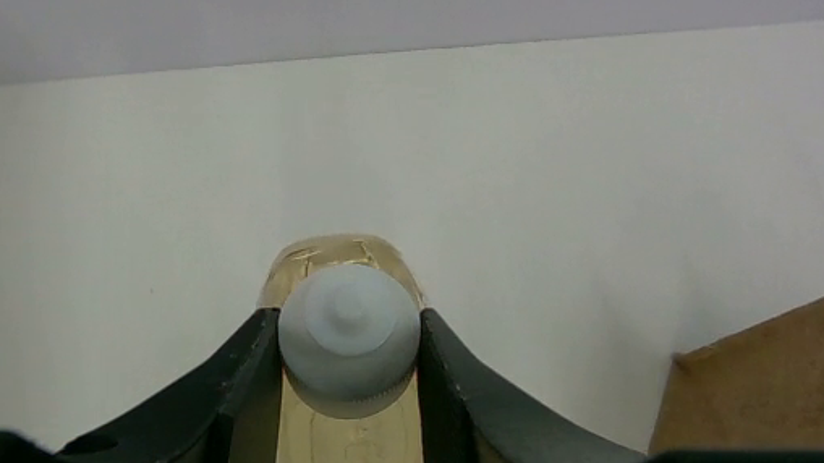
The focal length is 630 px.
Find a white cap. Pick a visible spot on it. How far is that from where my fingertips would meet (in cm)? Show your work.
Where the fingertips would meet: pixel (345, 325), depth: about 14.9 cm
White cap: pixel (350, 319), depth: about 12.3 cm
Ahead = object depth - fingertip depth = 12.3 - 14.9 = -2.6 cm
Right of the fingertips: about 0.1 cm
Down from the fingertips: about -0.4 cm
Distance = sqrt(ahead^2 + right^2 + down^2) = sqrt((-2.6)^2 + 0.1^2 + (-0.4)^2) = 2.6 cm
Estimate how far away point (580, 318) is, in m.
0.464
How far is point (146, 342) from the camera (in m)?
0.449
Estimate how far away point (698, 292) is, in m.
0.475
